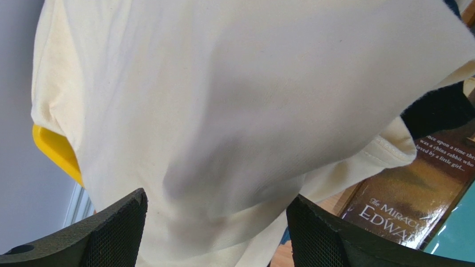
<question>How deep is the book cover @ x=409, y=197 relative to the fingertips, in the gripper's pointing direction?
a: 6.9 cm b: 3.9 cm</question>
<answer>b</answer>
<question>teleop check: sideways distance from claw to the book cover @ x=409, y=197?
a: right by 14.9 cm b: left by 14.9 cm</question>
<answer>a</answer>
